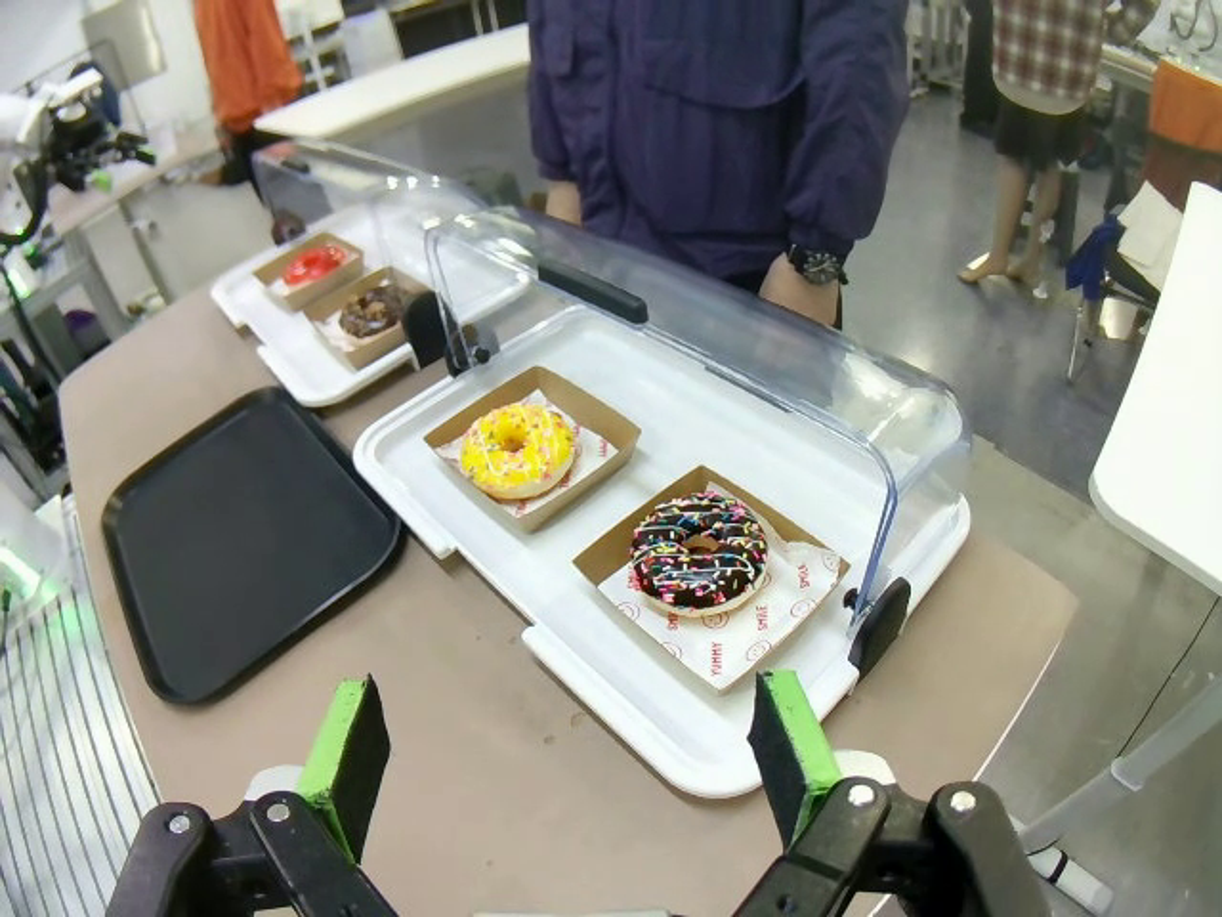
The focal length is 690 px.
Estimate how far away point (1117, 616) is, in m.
1.25
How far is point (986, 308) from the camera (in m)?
2.21
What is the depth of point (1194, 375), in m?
0.58
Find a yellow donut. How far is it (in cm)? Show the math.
Pixel: (520, 447)
Edges: (463, 451), (573, 451)
Size in the image = 573 − 463 = 110 px
Physical size ≈ 9.2 cm
Depth = focal length × physical size ÷ size in the image = 690 × 9.2 ÷ 110 = 57.7 cm
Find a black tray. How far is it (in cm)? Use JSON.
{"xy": [249, 530], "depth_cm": 57.4}
